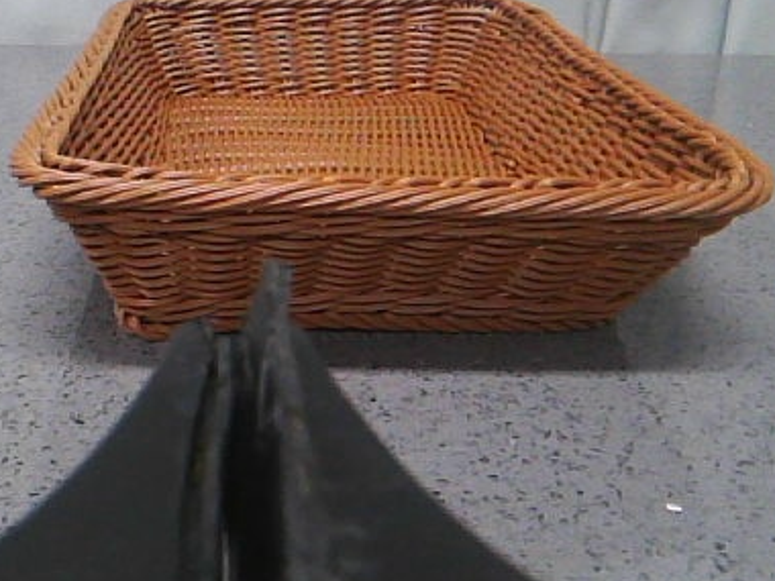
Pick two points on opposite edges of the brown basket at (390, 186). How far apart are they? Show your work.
Actual size ≈ 23.8 cm
Edges: (13, 171), (751, 152)
Size in the image = √((751 − 13)² + (171 − 152)²) = 738 px
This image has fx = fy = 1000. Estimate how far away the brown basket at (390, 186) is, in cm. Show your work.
Distance from the camera = focal length × actual size / size in the image = 1000 × 23.8 / 738 = 32.2 cm
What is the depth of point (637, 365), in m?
0.331
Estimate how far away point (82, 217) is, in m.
0.302
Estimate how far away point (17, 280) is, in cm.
38.4
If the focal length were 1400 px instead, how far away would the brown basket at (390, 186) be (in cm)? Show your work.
Distance from the camera = focal length × actual size / size in the image = 1400 × 23.8 / 738 = 45.1 cm
